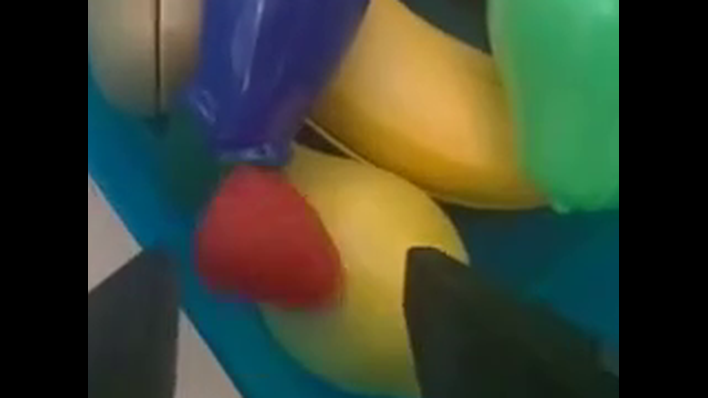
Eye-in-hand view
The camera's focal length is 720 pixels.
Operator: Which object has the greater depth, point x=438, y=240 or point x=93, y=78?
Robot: The farther one is point x=93, y=78.
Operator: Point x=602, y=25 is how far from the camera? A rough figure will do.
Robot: The depth is 128 millimetres.
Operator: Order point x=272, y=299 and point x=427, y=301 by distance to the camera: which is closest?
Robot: Point x=427, y=301 sits closer.
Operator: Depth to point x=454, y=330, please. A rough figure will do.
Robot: Its depth is about 96 millimetres.
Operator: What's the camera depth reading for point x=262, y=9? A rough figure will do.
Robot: 131 millimetres.
